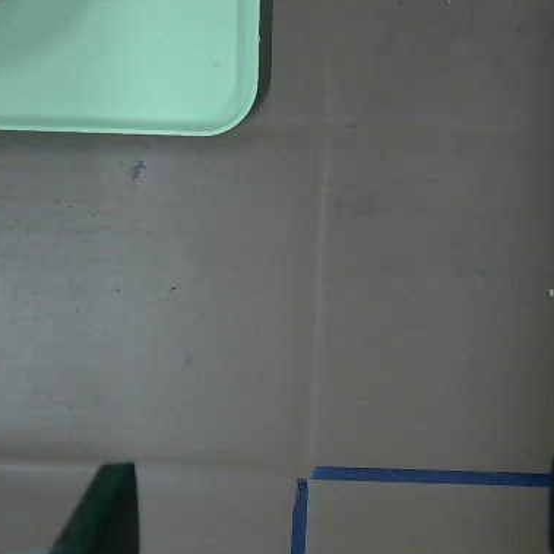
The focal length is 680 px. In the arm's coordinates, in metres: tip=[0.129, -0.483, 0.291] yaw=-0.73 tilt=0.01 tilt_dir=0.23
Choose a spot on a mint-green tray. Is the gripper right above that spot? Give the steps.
Mint-green tray: pixel (129, 34)
Going straight down, the gripper lands at: (309, 277)
Error right in the image ≈ -0.109 m
Error up in the image ≈ 0.158 m
Image right, in the arm's axes = (cos(yaw), sin(yaw)) = (cos(-0.73), sin(-0.73)) = (0.745, -0.667)
Image up, in the arm's axes = (-sin(yaw), cos(yaw)) = (0.667, 0.745)
Move = error right * image right + error up * image up = -0.109 * (0.745, -0.667) + 0.158 * (0.667, 0.745) = (0.024, 0.190) m
Goal = tip + move = (0.129, -0.483) + (0.024, 0.190) = (0.153, -0.293) m
Length of the move = sqrt(0.024^2 + 0.190^2) = 0.192 m
Lined up (within 0.02 m)? 0.192 >= 0.02, so no
